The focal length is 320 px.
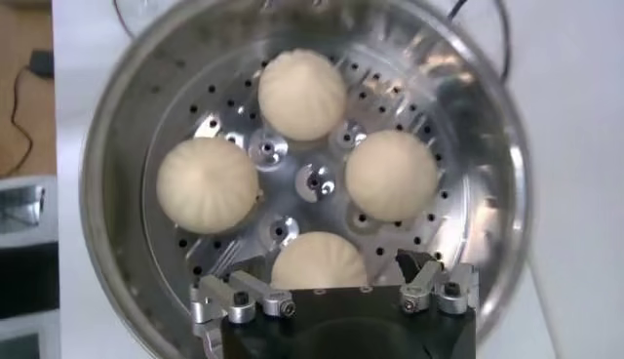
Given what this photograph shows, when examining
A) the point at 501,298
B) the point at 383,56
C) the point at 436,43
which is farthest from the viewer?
the point at 383,56

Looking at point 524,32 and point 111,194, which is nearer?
point 111,194

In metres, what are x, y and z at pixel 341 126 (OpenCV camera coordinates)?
(0.024, -0.052, 0.283)

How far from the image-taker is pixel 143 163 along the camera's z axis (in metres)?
0.258

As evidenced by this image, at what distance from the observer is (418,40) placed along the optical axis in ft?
0.828

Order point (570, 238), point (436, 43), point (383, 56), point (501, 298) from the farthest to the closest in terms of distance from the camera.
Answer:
point (570, 238)
point (383, 56)
point (436, 43)
point (501, 298)

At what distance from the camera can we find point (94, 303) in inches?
14.83

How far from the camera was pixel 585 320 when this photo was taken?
0.428m

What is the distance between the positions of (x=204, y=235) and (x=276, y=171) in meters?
0.079

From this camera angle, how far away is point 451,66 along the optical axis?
247 mm

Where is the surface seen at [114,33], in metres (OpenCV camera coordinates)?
(-0.282, -0.214, 0.448)

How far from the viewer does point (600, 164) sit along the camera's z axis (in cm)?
47.3

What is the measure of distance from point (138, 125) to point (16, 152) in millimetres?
1277

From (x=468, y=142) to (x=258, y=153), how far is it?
0.171m

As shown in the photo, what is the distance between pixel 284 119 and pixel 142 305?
15.5cm

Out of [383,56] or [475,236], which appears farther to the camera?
[383,56]

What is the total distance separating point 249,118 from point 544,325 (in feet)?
1.530

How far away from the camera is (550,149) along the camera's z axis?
1.537 feet

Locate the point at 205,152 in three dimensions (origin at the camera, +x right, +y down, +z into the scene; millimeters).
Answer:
(-77, -23, 227)

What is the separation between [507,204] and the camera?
22.4 centimetres

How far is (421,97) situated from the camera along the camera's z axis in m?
0.278

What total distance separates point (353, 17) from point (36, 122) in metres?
1.380
